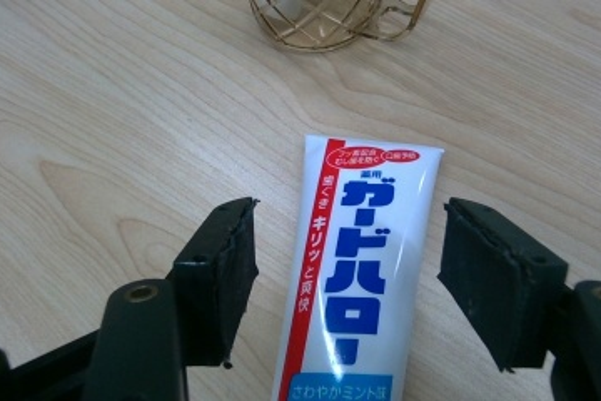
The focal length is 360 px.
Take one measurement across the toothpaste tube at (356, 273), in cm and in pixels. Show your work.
Actual span ≈ 4.2 cm
Edge pixels: (294, 265), (417, 281)
Span in pixels = sqrt((417 - 294)^2 + (281 - 265)^2) = 124 px
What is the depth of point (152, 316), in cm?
6.0
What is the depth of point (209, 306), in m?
0.070
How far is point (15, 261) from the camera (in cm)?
16.3
